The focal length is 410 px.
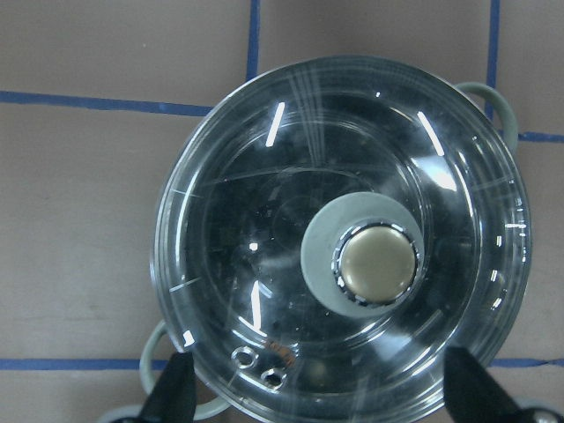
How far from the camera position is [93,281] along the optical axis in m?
0.370

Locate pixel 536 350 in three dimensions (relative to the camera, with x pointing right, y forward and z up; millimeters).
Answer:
(265, 429, -148)

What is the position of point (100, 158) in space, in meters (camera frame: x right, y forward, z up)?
(-0.166, 0.364, 0.047)

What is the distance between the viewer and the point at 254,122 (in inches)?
10.74

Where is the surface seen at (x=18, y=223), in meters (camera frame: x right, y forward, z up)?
(-0.236, 0.359, -0.011)

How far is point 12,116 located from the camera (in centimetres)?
35.3

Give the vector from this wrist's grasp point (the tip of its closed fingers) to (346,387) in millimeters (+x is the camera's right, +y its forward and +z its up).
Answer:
(30, 119, -63)

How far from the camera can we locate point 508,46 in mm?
405

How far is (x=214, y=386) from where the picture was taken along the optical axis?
0.253m

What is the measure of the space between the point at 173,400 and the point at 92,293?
0.950 ft

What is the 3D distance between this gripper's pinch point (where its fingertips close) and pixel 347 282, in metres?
0.049

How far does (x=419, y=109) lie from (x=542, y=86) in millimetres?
229

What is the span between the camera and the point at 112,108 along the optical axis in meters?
0.363

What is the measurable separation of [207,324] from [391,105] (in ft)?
0.626

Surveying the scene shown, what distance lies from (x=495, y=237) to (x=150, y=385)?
24.8cm

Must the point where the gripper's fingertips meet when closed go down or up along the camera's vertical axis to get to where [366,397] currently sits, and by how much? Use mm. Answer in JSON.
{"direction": "down", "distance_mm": 68}

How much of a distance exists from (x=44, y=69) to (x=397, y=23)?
324 millimetres

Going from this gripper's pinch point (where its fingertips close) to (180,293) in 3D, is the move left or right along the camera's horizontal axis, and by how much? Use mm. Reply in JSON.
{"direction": "left", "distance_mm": 78}

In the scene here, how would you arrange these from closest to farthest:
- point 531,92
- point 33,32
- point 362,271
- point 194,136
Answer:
point 362,271 → point 194,136 → point 33,32 → point 531,92

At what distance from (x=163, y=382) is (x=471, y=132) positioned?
238mm

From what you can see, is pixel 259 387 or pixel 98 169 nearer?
pixel 259 387

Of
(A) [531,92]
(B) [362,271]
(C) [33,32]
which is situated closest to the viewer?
(B) [362,271]

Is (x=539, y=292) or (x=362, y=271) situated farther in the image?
(x=539, y=292)

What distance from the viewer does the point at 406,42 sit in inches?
15.42

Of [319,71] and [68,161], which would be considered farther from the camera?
[68,161]

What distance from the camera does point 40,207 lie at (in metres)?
0.360

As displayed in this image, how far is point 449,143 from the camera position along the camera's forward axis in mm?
278
